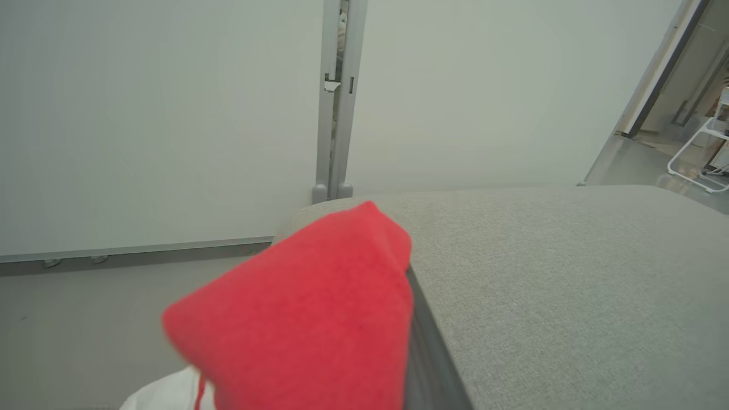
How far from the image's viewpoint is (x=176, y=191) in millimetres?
640

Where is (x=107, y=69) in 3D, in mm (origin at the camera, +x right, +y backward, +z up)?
(-473, -483, 289)

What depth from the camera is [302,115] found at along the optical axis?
0.628 m

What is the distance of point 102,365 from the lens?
1.714 feet

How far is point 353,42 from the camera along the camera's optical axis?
1.880 ft

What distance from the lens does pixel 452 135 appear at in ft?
2.463

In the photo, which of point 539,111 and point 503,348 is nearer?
point 503,348

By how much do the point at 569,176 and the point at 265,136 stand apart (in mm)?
1004

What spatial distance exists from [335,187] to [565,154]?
757 millimetres

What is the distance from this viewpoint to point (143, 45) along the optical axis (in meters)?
0.480

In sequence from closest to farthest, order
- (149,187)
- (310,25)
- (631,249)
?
1. (631,249)
2. (310,25)
3. (149,187)

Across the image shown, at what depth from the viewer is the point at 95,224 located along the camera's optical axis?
625 mm

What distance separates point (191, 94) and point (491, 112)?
71.5 cm

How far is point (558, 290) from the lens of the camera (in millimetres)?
318

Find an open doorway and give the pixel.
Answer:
(700, 85)

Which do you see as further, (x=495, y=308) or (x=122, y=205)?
(x=122, y=205)

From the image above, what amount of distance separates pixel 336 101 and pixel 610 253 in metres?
0.588

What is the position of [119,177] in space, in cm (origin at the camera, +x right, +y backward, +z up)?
(-53.7, -58.9, 10.7)
